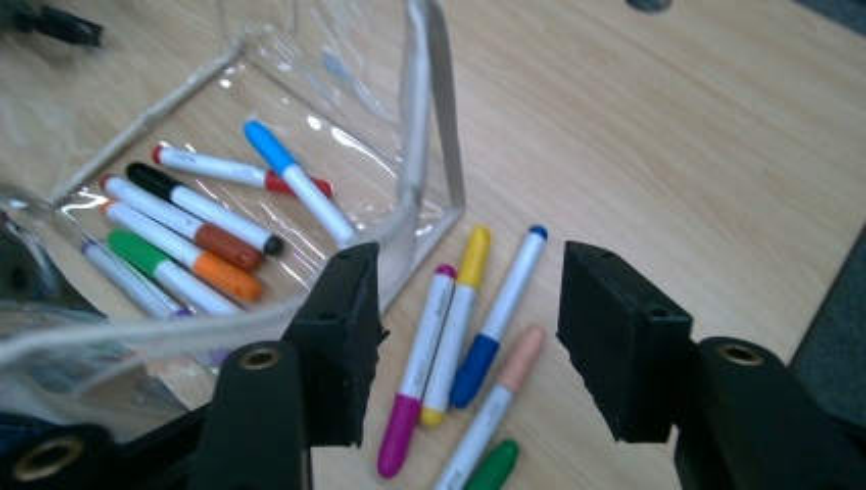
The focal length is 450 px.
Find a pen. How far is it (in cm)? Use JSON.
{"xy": [472, 370], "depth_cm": 27.5}
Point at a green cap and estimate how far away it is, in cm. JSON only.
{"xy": [127, 243], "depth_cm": 30.0}
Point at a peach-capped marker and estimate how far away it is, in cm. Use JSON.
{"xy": [523, 354], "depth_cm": 28.0}
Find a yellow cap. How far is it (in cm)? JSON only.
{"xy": [470, 274], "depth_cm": 29.7}
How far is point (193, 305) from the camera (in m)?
0.287
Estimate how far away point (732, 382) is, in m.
0.061
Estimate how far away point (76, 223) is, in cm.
31.7
